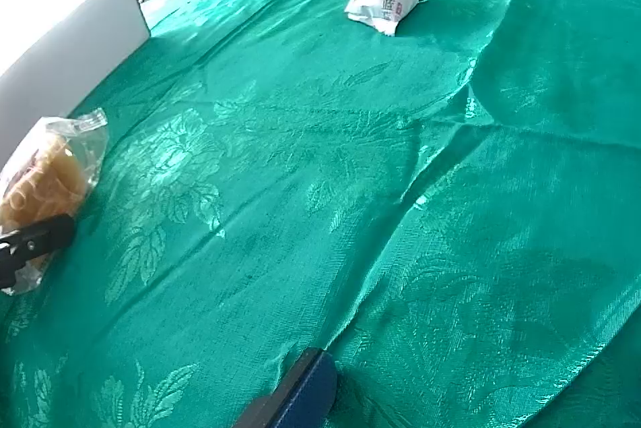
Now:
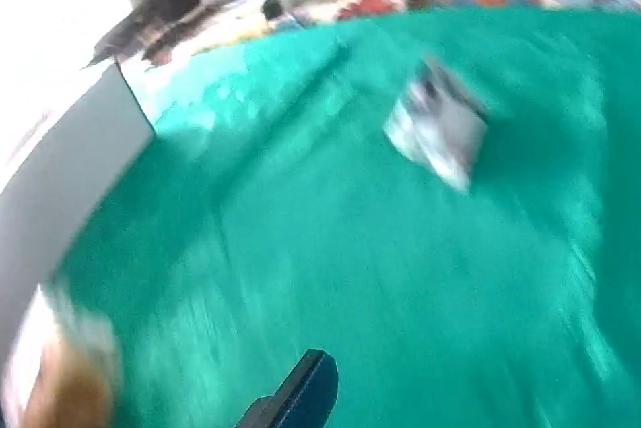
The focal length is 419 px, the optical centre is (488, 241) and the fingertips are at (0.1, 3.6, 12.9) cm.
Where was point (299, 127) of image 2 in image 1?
[276, 17]
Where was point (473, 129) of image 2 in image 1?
[411, 3]
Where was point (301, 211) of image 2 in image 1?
[270, 58]
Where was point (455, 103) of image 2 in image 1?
out of view
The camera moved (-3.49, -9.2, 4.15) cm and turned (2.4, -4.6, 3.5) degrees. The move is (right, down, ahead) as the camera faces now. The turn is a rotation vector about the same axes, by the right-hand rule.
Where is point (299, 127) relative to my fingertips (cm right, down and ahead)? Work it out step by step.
Match in image 1: (276, 17)
Lens distortion: too large to triangulate
Estimated depth ≈ 27.7 cm
Right of the camera ≈ -13.9 cm
Down from the camera ≈ -8.4 cm
Offset = (right, down, depth) − fingertips = (-13.9, -8.4, 27.7) − (0.1, 3.6, 12.9) = (-14.0, -12.0, 14.8) cm
If I closed now, would that point be between the fingertips? no
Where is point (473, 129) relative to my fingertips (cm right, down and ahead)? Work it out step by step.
Match in image 1: (411, 3)
Lens distortion: too large to triangulate
Estimated depth ≈ 22.7 cm
Right of the camera = (x − centre x) × depth / focal length = (473 − 488) × 22.7 / 419 = -0.8 cm
Down from the camera = (y − centre y) × depth / focal length = (129 − 241) × 22.7 / 419 = -6.1 cm
Offset = (right, down, depth) − fingertips = (-0.8, -6.1, 22.7) − (0.1, 3.6, 12.9) = (-0.9, -9.7, 9.8) cm
If I closed now, would that point be between the fingertips? no
